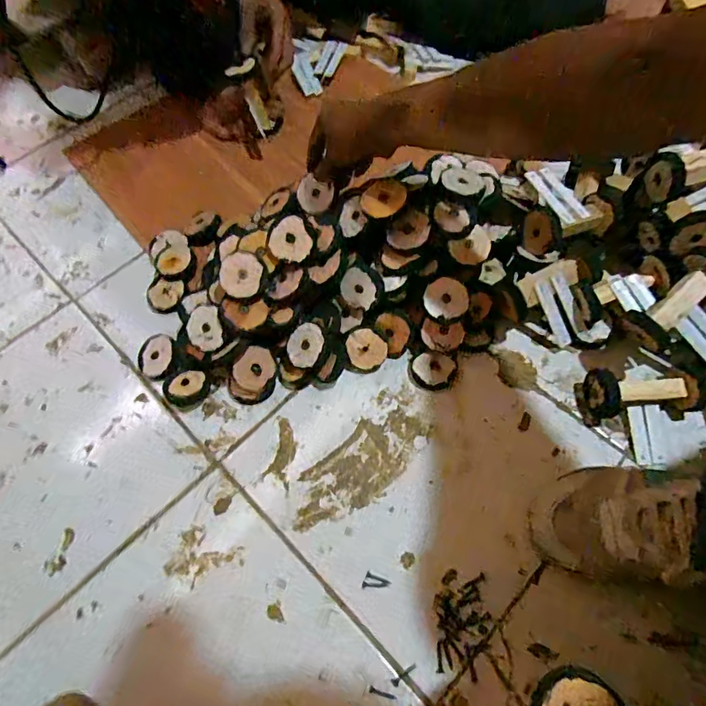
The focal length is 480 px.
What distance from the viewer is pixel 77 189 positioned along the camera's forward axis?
2.287ft

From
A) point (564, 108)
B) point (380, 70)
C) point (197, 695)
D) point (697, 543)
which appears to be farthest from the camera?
point (380, 70)

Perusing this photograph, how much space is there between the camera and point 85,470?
1.694 ft

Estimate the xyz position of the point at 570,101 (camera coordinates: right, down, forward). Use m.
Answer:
(0.222, -0.257, 0.492)

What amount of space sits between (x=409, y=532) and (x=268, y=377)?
8.52 inches

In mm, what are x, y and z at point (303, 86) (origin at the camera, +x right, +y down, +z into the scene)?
(-80, -424, 768)

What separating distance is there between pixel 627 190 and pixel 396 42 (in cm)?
47.8

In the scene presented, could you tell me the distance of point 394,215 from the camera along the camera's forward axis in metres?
0.491

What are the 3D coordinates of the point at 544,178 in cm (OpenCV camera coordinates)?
(21.7, -19.8, 54.6)

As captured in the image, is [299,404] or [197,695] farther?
[299,404]

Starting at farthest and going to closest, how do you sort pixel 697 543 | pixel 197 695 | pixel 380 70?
pixel 380 70 → pixel 197 695 → pixel 697 543

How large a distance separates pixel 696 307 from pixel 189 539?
555 millimetres

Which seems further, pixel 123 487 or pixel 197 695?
pixel 123 487

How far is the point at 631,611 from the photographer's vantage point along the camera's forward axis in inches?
16.18

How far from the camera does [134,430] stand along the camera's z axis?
535 millimetres

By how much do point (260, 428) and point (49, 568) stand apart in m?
0.241

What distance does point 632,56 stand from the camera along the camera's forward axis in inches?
17.52

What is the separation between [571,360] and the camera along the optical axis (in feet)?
1.808

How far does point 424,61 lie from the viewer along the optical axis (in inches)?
30.90

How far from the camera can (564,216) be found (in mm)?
541

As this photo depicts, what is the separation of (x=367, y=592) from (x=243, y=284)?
1.058ft

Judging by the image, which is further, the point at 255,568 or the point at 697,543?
the point at 255,568

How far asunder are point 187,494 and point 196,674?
0.524 feet
